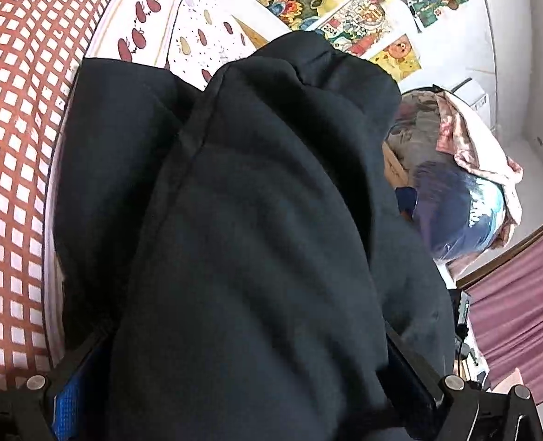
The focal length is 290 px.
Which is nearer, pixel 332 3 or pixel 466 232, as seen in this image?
pixel 466 232

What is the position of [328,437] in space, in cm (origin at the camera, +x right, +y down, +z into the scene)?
(1.7, 5.8, 6.1)

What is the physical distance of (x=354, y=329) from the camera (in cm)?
7.4

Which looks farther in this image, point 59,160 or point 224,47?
point 224,47

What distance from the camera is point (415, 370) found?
0.234ft

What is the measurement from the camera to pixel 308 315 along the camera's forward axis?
0.232ft

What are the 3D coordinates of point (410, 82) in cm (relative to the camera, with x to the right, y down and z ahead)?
(71.5, -70.3, 121.4)

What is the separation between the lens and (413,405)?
0.066 m

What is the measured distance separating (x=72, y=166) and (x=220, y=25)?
27.6 cm

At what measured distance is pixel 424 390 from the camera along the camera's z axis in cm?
6.3

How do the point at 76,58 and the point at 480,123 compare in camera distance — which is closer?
the point at 76,58

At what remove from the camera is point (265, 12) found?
2.465ft

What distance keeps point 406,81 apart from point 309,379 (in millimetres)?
1510

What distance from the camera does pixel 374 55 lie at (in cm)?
102.0

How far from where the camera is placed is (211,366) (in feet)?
0.197

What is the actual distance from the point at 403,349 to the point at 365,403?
0.94 inches

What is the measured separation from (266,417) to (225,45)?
34.2 cm

